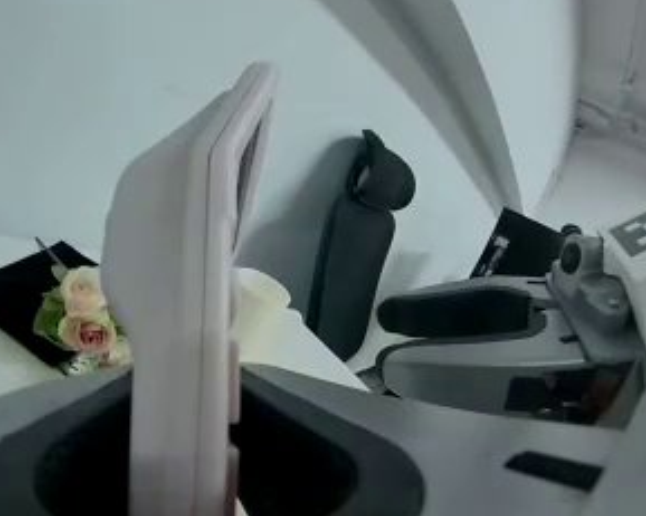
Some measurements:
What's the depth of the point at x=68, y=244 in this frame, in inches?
15.8
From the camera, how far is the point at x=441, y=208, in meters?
1.683
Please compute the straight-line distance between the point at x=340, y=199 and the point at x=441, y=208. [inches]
43.1
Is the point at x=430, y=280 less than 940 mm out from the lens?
no
